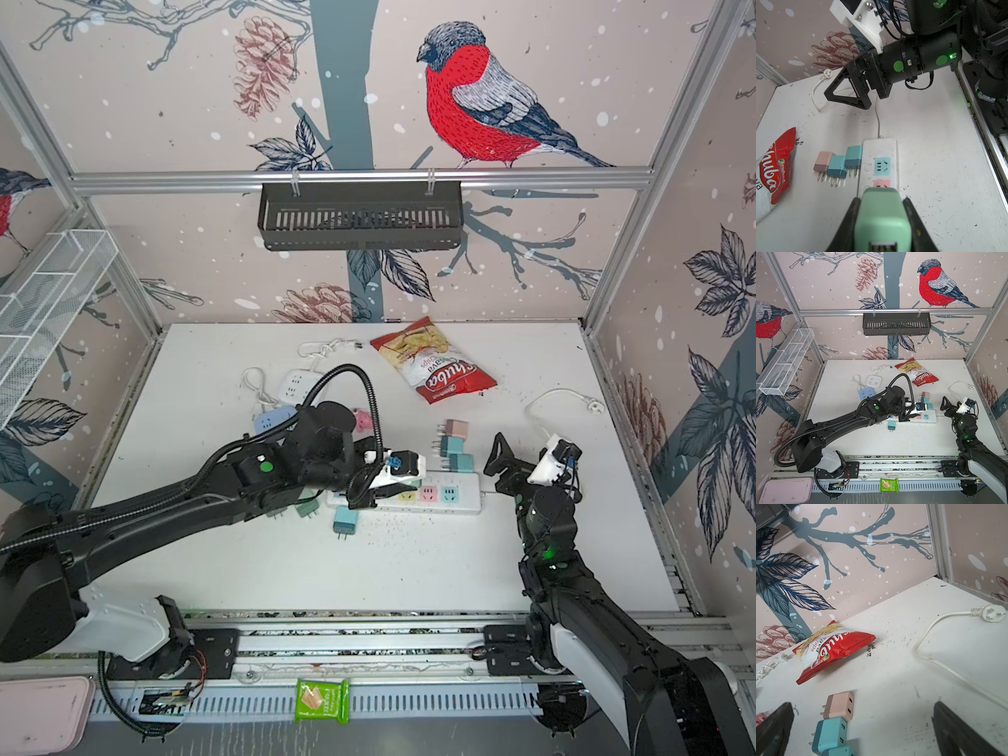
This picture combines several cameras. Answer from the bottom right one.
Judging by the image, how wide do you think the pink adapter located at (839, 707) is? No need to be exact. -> 5 cm
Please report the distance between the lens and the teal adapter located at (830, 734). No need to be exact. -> The depth is 21 cm.
